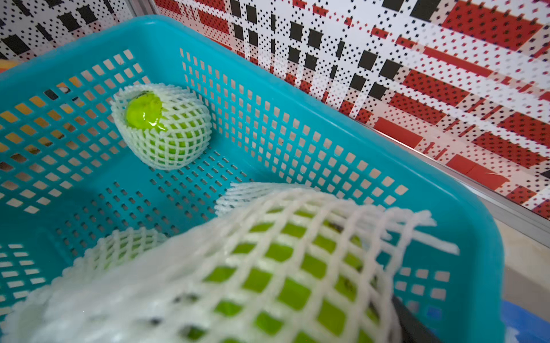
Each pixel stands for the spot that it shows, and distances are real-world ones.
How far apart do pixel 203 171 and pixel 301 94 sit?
0.15 meters

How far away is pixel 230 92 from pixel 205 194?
111 millimetres

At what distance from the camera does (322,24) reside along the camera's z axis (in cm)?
25.5

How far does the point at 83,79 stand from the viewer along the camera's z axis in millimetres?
177

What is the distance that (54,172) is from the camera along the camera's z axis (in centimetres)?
19.1

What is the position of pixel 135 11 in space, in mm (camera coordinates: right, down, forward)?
(-282, -293, 382)

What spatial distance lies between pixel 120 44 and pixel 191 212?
0.561 ft

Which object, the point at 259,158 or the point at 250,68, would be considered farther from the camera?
the point at 259,158

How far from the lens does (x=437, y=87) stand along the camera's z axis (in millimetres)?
235

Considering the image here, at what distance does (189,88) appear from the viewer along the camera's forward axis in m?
0.22

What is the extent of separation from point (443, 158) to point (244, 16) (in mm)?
370

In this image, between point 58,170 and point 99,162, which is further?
point 99,162

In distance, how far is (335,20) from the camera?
0.24 m

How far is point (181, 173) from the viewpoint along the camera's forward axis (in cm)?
23.6

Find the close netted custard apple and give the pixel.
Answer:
(283,267)

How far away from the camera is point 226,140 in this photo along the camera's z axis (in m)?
0.24

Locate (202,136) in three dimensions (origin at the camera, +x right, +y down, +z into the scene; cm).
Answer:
(-7.7, -3.2, 20.0)

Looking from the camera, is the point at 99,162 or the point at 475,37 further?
the point at 99,162
